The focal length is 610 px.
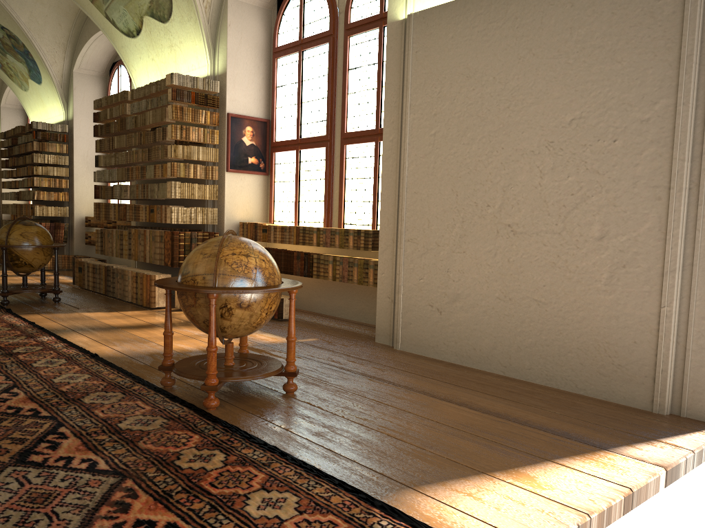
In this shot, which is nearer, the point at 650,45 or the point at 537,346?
the point at 650,45

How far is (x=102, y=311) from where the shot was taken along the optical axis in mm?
9622

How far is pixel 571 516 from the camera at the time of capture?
3288mm

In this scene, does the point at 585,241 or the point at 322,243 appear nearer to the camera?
the point at 585,241

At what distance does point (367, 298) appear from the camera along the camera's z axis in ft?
30.5

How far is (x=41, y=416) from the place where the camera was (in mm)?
4518

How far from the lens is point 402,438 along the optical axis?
439 centimetres

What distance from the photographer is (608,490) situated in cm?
364

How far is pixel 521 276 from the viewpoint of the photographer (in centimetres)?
615

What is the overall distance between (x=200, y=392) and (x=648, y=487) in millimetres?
3566

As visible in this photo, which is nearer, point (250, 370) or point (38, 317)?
point (250, 370)

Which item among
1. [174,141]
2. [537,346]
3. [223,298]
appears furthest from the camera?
[174,141]

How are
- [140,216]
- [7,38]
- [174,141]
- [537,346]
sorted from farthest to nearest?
[7,38]
[140,216]
[174,141]
[537,346]

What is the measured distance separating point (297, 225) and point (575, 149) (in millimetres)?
5629

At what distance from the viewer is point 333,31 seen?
378 inches

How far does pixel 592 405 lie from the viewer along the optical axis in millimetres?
5383

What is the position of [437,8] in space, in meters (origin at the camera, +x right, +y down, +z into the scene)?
(0.95, -3.00, 6.83)

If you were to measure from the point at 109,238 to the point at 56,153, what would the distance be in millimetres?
6554

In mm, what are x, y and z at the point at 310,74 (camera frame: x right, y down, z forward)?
(-702, -3346, 10118)

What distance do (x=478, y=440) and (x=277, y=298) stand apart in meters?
2.04

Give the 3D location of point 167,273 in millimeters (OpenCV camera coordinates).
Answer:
(-3670, -58, 12120)

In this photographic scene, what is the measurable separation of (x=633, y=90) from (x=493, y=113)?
1433mm

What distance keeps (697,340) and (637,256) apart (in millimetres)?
838
